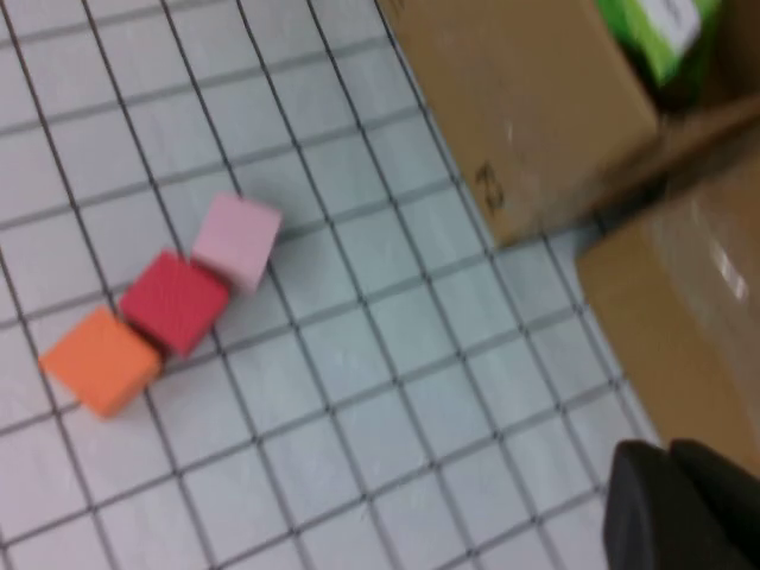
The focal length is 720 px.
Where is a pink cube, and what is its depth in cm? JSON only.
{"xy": [233, 246], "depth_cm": 33.8}
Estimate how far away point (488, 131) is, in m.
0.377
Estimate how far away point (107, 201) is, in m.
0.364
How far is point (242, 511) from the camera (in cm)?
34.3
